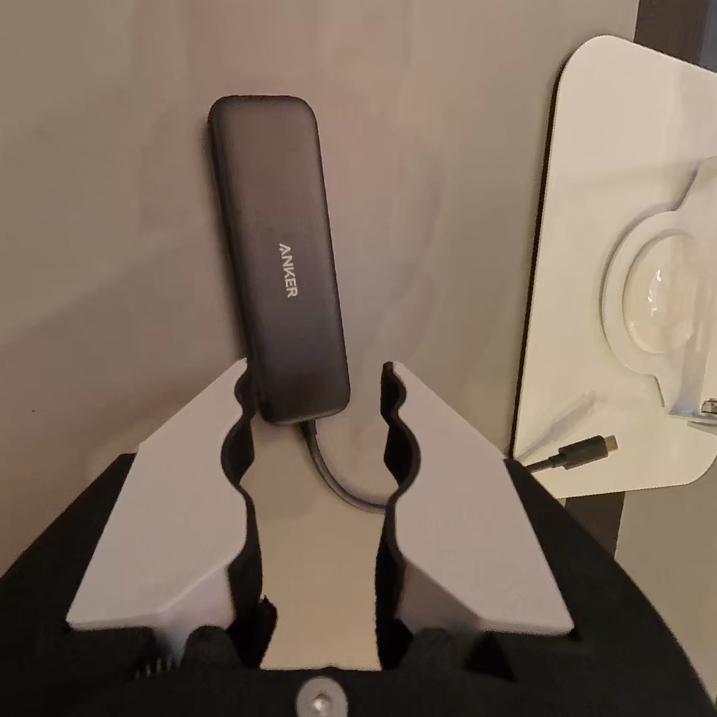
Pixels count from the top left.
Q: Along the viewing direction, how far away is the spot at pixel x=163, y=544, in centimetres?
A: approx. 6.7 centimetres
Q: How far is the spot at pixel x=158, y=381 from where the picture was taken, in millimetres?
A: approx. 162 millimetres
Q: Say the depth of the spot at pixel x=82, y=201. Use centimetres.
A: approx. 15.0 centimetres
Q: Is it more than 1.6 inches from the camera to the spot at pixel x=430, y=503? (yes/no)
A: yes
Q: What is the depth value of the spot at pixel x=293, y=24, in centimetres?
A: approx. 17.7 centimetres
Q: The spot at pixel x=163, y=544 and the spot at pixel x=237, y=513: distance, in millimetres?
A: approx. 13 millimetres
